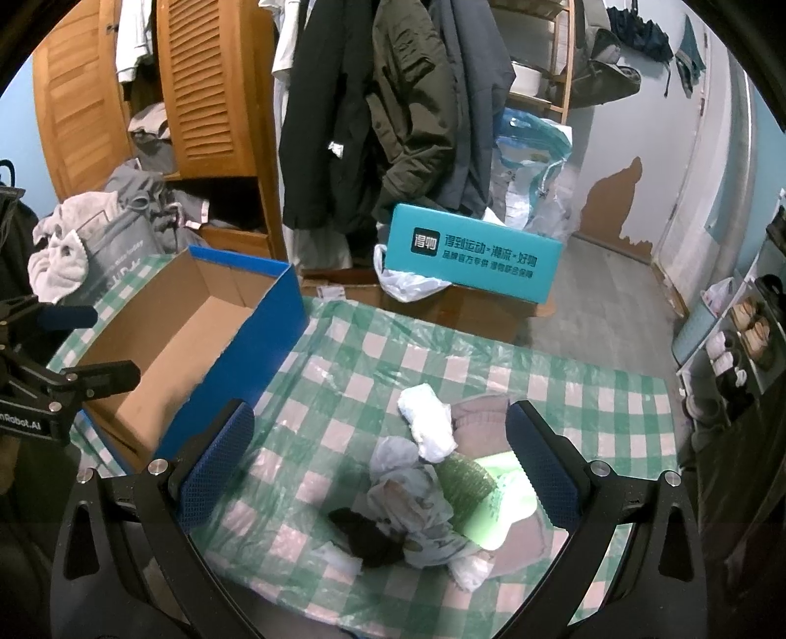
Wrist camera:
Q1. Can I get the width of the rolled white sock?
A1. 4.7 centimeters

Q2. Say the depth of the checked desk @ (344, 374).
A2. 37.9 centimeters

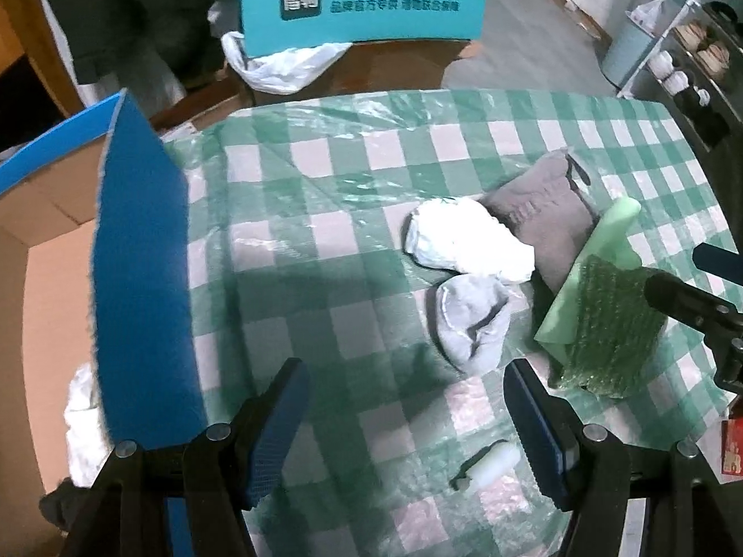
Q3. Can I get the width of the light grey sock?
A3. 4.6 centimeters

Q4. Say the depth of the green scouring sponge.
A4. 20.0 centimeters

